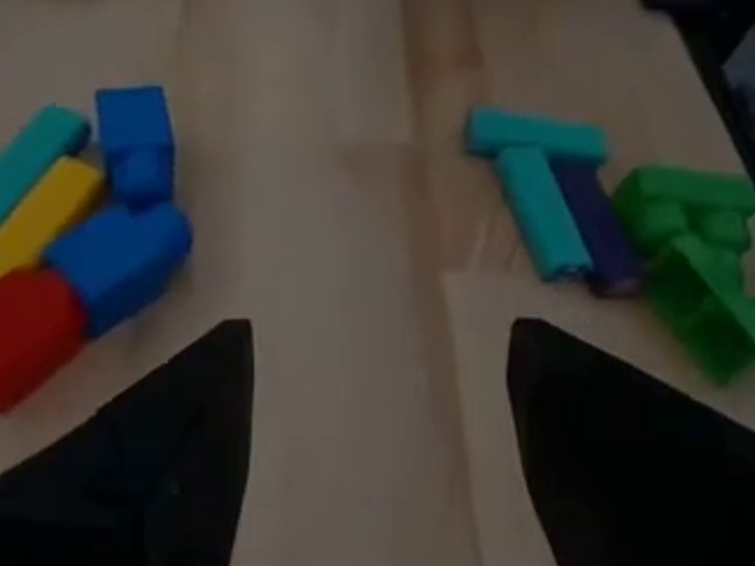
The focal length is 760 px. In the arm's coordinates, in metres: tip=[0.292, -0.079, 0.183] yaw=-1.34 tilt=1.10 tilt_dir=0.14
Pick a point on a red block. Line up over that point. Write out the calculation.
Red block: at (15, 329)
Going straight down, the gripper lands: below the picture
Gap right in the picture ≈ -0.098 m
Gap up in the picture ≈ 0.098 m
Picture right, in the arm's axes = (cos(yaw), sin(yaw)) = (cos(-1.34), sin(-1.34)) = (0.229, -0.973)
Picture up, in the arm's axes = (-sin(yaw), cos(yaw)) = (0.973, 0.229)
Move = gap right * picture right + gap up * picture up = -0.098 * (0.229, -0.973) + 0.098 * (0.973, 0.229) = (0.073, 0.118) m
Target = tip + move = (0.292, -0.079) + (0.073, 0.118) = (0.365, 0.039) m
Distance to move = sqrt(0.073^2 + 0.118^2) = 0.139 m
Lined up before the move (within 0.02 m)? 0.139 >= 0.02, so no
